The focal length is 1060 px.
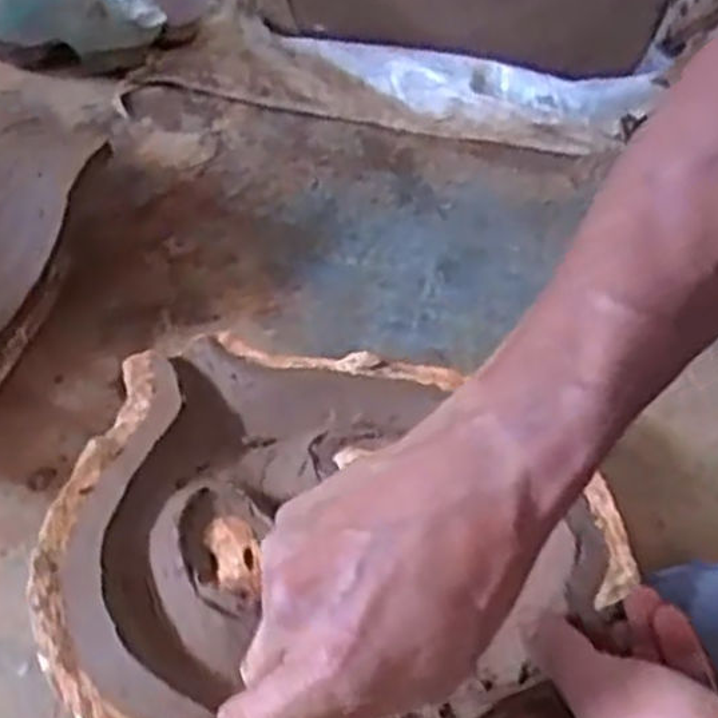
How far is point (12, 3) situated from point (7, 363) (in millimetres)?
345

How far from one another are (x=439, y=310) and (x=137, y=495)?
0.277m

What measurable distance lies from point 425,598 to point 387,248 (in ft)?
1.462

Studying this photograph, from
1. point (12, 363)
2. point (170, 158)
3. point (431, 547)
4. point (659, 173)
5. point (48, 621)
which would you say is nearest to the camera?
point (431, 547)

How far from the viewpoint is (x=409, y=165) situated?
84.5cm

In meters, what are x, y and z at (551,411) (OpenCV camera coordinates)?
(0.066, 0.019, 0.373)

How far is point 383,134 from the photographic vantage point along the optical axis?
0.868 metres

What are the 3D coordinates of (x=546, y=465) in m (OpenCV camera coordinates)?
(0.064, 0.037, 0.368)

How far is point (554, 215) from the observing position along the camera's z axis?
0.821m

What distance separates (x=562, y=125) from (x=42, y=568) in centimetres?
59.3

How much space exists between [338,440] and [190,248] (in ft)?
0.828

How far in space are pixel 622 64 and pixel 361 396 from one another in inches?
18.84

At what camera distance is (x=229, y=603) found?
47.0 cm

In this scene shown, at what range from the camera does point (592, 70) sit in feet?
3.029

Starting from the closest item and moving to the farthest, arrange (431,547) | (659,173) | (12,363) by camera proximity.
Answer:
(431,547) → (659,173) → (12,363)

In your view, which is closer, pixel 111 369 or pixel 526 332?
pixel 526 332

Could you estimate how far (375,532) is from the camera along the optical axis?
36.2cm

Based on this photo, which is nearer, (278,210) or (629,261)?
(629,261)

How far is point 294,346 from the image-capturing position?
69.0cm

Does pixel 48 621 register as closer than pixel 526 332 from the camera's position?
No

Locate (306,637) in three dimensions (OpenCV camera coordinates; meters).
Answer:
(-0.018, 0.094, 0.353)

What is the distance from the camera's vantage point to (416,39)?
927 millimetres

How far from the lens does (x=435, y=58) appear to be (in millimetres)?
920
